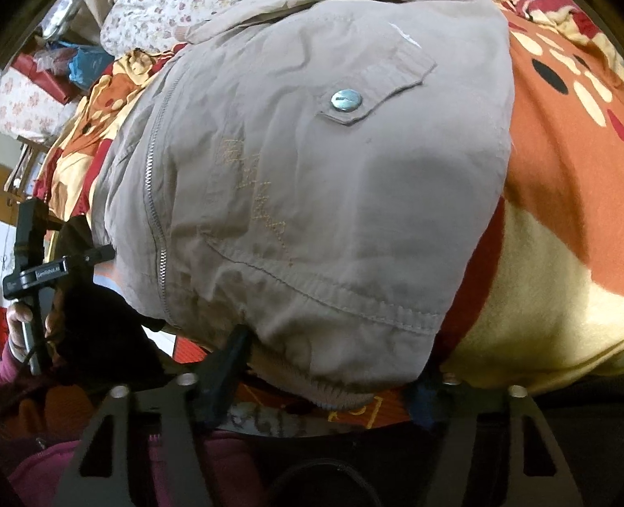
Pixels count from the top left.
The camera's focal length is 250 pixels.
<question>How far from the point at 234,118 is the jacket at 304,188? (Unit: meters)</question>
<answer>About 0.07 meters.</answer>
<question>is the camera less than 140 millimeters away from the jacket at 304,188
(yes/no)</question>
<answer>Yes.</answer>
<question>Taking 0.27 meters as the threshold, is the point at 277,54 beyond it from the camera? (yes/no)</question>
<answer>No.</answer>
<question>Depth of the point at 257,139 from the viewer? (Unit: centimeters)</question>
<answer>About 12 centimeters.</answer>
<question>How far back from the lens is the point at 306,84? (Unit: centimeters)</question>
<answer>About 11 centimeters.</answer>
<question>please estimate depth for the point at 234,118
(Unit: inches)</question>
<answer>About 5 inches.</answer>
